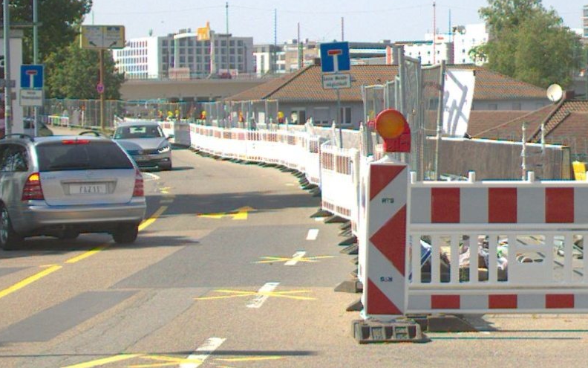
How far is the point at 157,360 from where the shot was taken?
1573 cm

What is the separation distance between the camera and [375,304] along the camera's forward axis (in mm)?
19720

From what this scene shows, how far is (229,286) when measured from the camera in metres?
22.6

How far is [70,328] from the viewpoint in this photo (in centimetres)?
1853

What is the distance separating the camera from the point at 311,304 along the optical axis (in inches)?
807

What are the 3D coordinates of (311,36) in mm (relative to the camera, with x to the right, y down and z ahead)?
(350, -2948, 51328)

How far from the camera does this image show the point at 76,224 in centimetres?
3103

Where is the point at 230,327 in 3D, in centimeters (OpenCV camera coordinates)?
(-45, 102, 1827)

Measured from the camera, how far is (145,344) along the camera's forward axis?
55.8ft

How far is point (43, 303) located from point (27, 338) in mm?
3087

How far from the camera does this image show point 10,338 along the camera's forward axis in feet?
58.7

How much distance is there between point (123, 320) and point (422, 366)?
14.7ft

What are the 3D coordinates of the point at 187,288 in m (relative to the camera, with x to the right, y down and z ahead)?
(-0.93, 0.91, 22.50)

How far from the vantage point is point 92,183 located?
30644mm

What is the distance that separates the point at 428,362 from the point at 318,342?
156 cm

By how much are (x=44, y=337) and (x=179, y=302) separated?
308cm

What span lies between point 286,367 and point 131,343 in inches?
77.6
